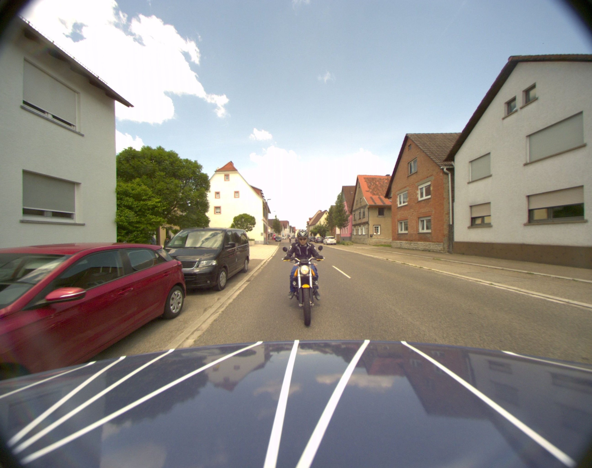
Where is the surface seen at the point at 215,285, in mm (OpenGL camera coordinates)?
(-2184, -1306, -5549)

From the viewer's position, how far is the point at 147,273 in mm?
3513

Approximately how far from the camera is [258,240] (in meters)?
37.2

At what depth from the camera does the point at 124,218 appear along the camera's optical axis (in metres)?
8.43

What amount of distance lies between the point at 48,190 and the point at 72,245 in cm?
175

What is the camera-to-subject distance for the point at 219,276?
601 cm

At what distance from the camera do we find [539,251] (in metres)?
8.94

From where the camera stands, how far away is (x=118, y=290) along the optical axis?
289 centimetres

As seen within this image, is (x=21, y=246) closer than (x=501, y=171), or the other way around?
(x=21, y=246)

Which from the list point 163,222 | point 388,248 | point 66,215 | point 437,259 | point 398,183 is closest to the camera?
point 66,215

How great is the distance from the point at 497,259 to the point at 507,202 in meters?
2.95

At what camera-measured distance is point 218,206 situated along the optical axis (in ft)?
122

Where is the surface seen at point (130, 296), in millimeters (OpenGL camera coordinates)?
(-2355, -847, -2943)

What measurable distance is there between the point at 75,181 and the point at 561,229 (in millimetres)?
17821

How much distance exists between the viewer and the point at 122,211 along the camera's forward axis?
855cm

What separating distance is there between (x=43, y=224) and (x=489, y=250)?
739 inches

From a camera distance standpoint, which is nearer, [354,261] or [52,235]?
[52,235]

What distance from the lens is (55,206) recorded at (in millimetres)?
6439

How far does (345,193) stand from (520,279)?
37976 millimetres

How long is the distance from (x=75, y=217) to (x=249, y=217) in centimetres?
2374

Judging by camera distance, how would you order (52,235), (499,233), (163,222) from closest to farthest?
(52,235) → (163,222) → (499,233)

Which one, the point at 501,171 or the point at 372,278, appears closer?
the point at 372,278

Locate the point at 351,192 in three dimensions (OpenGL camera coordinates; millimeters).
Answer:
(11476, 9203, -43803)
